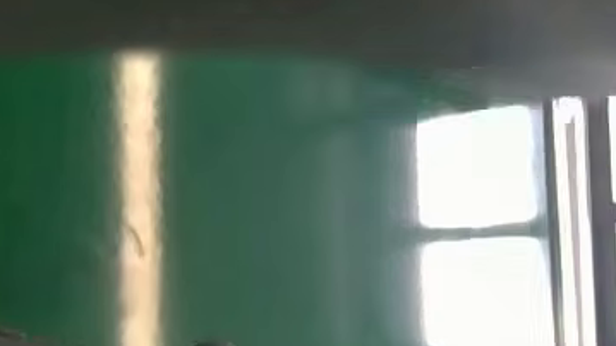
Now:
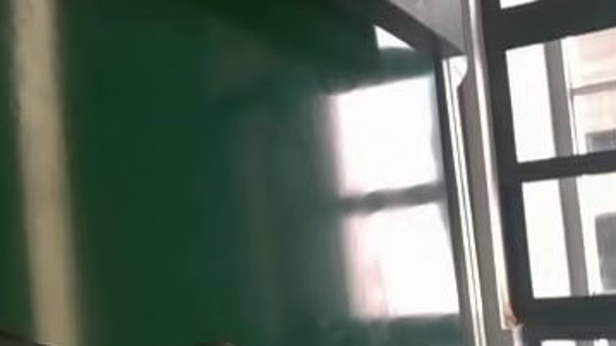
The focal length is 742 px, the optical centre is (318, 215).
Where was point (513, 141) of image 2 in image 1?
[610, 180]
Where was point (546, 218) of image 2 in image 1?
out of view
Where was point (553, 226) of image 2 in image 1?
out of view
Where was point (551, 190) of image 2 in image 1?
out of view
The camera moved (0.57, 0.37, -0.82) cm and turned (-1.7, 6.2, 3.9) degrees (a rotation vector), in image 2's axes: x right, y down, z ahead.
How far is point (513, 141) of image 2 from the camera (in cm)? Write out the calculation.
Same point in image 1: (610, 180)
Lens distortion: small
With the camera's turn undone = (610, 180) rotated by (1.7, -6.2, -3.9) degrees = (518, 143)
Parallax in x = 518 - 513 = 5 px, too small to triangulate
Depth by eye ~ 312.5 cm
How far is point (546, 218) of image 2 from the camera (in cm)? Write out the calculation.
Same point in image 1: out of view, so can't triangulate
Depth by eye ~ 301.0 cm
